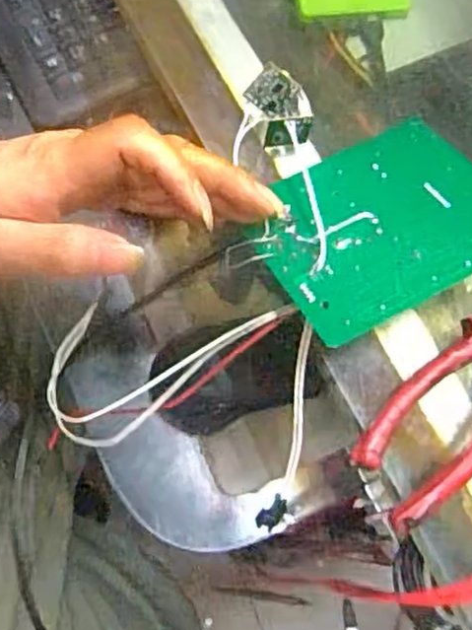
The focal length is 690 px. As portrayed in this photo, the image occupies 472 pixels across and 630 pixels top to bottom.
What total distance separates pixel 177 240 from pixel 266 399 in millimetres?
126

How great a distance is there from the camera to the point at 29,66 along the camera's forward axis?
48.4 cm

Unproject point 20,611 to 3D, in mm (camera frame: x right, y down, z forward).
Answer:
(-156, 210, 490)

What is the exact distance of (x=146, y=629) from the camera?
1.846 feet

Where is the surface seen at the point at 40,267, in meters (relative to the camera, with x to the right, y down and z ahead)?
(-0.087, -0.022, 0.295)

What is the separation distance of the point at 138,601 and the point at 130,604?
1.0 cm

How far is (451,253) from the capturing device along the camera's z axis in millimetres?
318

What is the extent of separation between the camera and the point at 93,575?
1.829ft

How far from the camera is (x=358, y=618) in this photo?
1.126 metres

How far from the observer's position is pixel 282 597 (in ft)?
3.559

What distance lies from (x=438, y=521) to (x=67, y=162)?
0.753 ft

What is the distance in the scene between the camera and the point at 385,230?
1.079ft

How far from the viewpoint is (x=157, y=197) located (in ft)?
1.110

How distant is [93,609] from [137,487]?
166 mm

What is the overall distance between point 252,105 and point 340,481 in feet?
0.783

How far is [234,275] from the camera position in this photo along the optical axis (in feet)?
1.504

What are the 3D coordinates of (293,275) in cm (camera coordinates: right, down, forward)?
(2.4, -1.9, 31.6)
